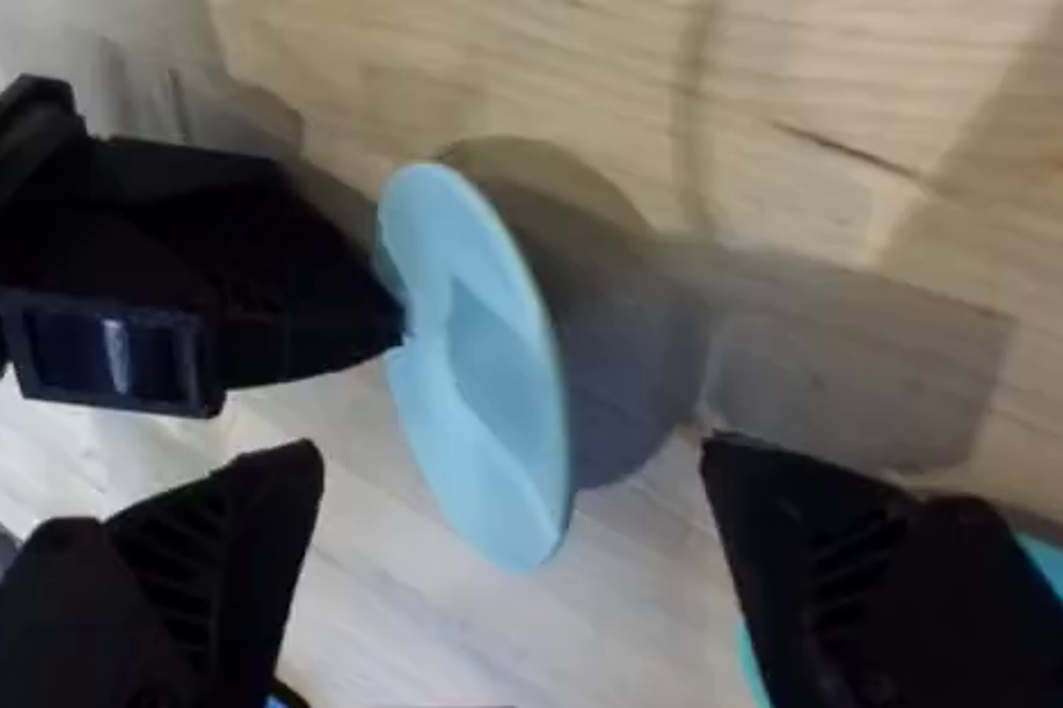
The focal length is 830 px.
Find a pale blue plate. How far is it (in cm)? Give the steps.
Pixel: (474, 372)
Opposite edges: (437, 167), (510, 568)
Size in pixels = √((510 - 437)² + (568 - 167)²) = 408 px
Actual size ≈ 11.2 cm
Depth = focal length × actual size / size in pixels = 830 × 11.2 / 408 = 22.8 cm
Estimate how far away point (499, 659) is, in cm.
34.1
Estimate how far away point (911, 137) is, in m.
0.169
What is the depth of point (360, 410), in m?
0.315
